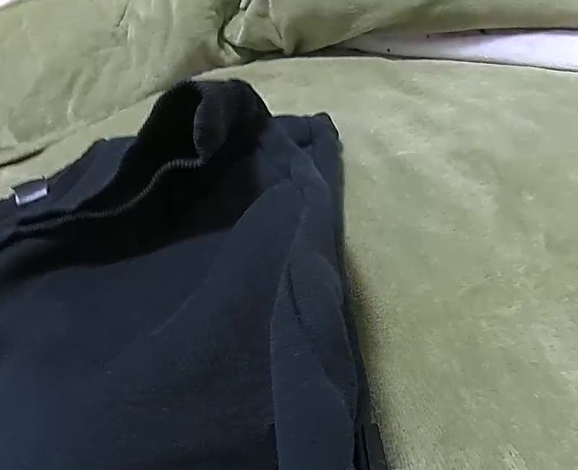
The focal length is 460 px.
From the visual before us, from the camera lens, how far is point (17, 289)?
0.182 meters

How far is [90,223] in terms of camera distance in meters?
0.193

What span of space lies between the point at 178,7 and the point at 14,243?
0.433m

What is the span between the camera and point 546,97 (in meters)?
0.304

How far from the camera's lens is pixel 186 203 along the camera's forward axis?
20.8 centimetres

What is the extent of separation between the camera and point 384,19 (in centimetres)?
40.9

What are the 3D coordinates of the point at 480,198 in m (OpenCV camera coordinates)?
(0.096, -0.021, 0.218)

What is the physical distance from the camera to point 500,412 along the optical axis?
12.7 centimetres

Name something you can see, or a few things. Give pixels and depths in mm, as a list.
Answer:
- sweatshirt [79,367]: 146 mm

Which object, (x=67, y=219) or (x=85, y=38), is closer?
(x=67, y=219)

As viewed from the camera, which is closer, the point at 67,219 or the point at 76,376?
the point at 76,376

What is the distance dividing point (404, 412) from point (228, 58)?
0.487m

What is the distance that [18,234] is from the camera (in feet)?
0.625

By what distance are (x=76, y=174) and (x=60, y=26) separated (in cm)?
41.4

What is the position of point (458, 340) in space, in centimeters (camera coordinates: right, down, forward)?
(6.2, 3.7, 15.5)

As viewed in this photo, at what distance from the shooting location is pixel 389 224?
0.715 feet

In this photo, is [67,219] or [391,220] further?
[391,220]

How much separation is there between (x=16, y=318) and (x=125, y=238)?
0.061 metres
